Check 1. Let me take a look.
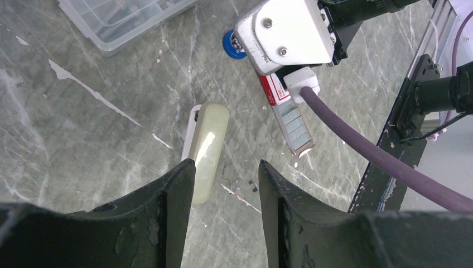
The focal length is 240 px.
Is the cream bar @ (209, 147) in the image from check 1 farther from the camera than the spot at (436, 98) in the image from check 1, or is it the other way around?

The spot at (436, 98) in the image from check 1.

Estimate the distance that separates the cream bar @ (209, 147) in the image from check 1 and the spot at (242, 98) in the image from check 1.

0.102 m.

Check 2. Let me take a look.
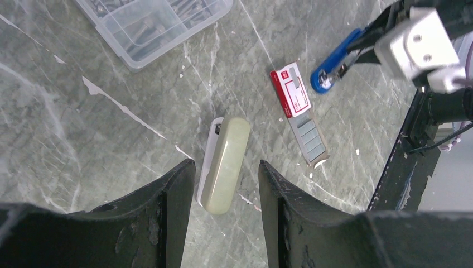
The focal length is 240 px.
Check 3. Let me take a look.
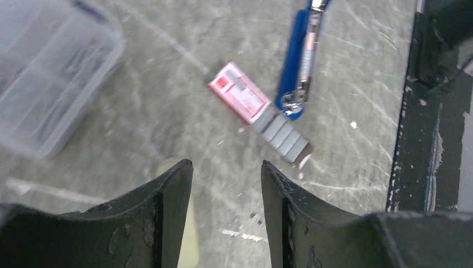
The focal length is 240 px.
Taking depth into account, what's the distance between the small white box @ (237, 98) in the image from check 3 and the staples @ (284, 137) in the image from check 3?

0.076 m.

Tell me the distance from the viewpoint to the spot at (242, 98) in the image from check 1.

0.312 m.

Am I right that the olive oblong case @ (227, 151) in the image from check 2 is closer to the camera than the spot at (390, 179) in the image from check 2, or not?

Yes.

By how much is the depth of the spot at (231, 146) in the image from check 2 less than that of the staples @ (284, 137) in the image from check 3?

0.051 m.

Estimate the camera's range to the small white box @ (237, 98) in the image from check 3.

0.272 m.

